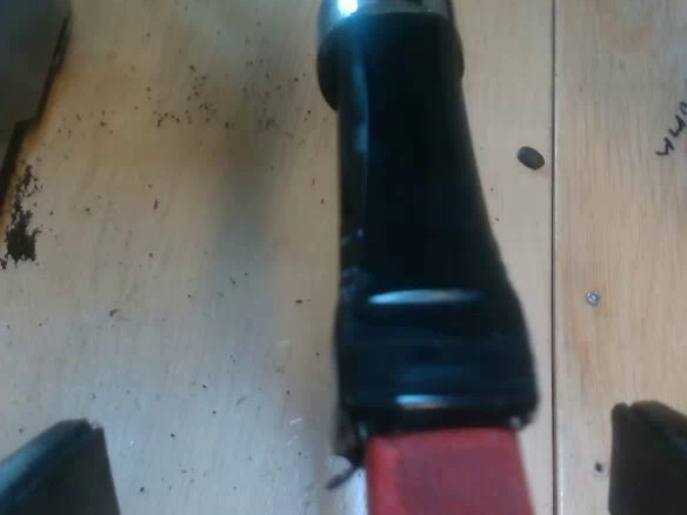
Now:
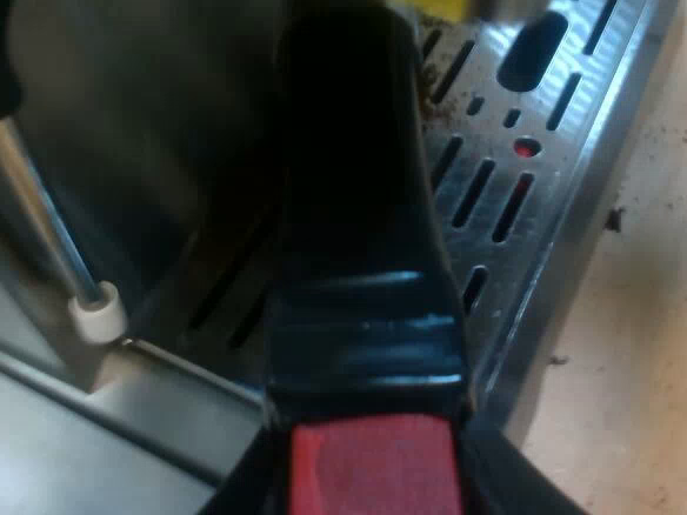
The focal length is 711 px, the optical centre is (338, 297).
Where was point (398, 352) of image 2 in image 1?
moved
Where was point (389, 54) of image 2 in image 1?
moved
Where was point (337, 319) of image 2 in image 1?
moved
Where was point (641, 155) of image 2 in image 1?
[57, 157]
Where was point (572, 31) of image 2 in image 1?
out of view
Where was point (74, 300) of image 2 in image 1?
out of view
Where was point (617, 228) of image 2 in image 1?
[33, 256]
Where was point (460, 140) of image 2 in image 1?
out of view
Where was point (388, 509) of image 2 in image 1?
moved
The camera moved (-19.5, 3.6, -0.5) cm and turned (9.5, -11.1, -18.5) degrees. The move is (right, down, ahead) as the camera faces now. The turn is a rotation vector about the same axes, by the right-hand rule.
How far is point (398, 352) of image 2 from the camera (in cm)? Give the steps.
In image 1: it moved, so can't triangulate
Estimated depth ≈ 9.0 cm
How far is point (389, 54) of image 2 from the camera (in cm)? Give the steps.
In image 1: it moved, so can't triangulate
Estimated depth ≈ 12.0 cm
